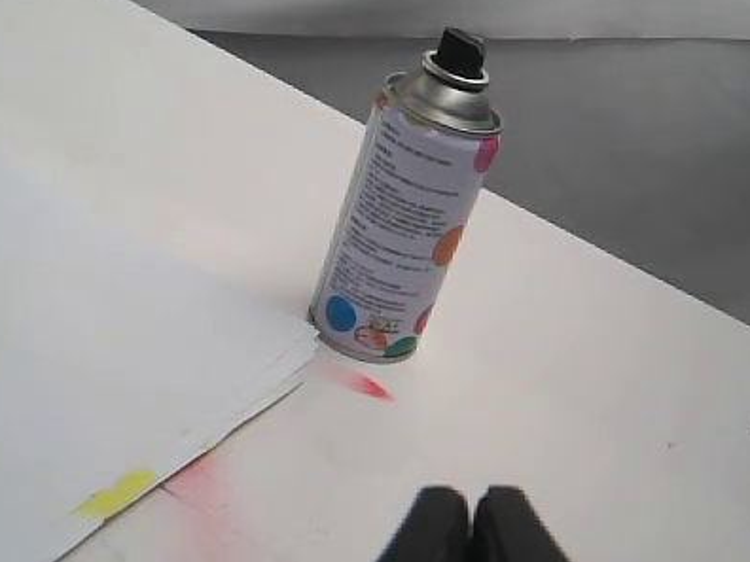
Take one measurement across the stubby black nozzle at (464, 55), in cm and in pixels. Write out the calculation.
Physical size ≈ 1.7 cm
Edges: (437, 44), (481, 62)
Size in pixels = sqrt((481 - 437)^2 + (62 - 44)^2) = 48 px
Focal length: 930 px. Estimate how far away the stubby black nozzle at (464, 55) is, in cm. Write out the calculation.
Distance from the camera = focal length * physical size / size in pixels = 930 * 1.7 / 48 = 32.9 cm
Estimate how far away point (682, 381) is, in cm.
57.3
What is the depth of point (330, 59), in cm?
103.7
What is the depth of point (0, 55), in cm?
62.0
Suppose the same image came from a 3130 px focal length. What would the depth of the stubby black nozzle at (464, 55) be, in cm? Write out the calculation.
Distance from the camera = focal length * physical size / size in pixels = 3130 * 1.7 / 48 = 110.9 cm
